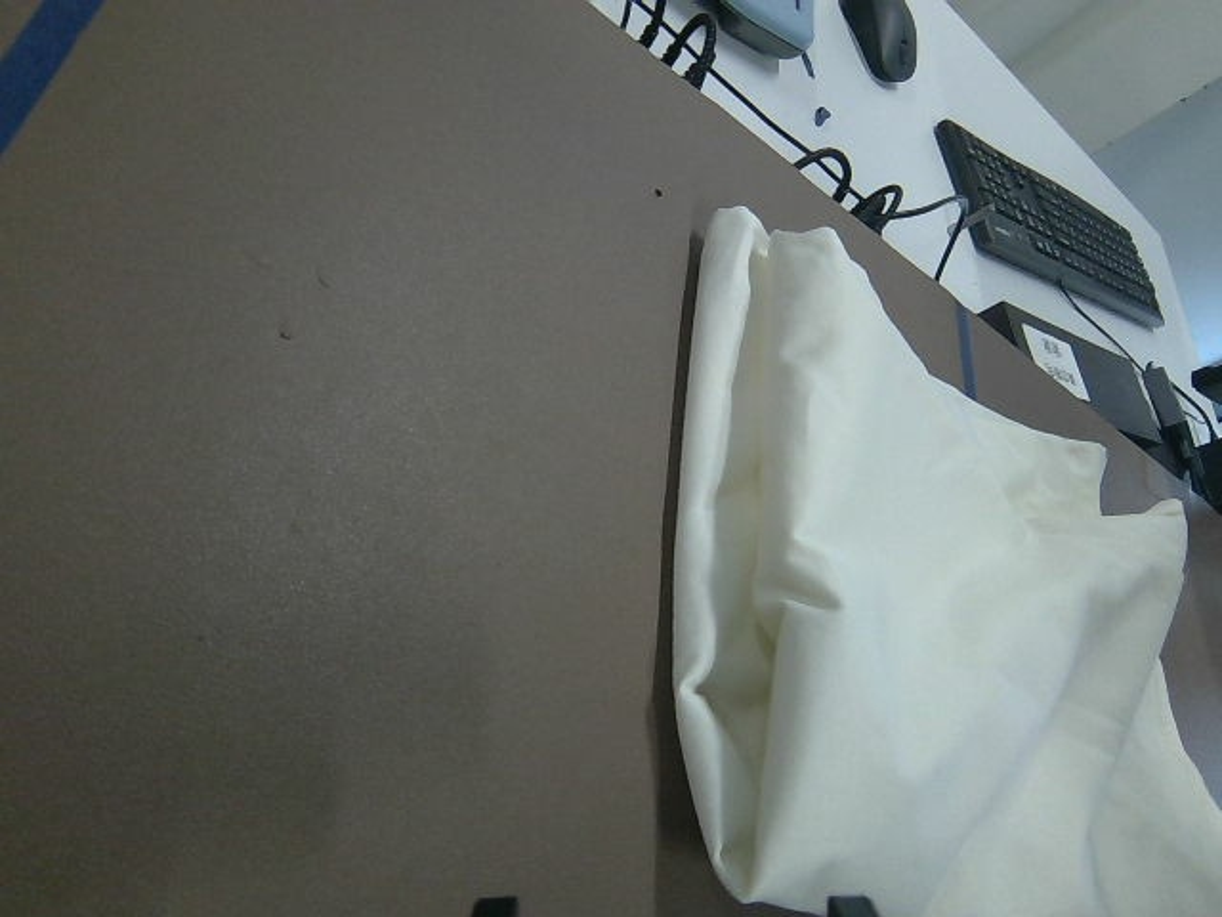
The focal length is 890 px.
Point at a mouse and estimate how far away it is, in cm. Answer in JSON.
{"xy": [898, 58], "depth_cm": 83.1}
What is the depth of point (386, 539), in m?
0.221
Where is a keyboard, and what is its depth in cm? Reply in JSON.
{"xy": [1037, 228], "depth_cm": 91.2}
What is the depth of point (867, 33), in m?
0.830
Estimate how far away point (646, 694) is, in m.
0.257
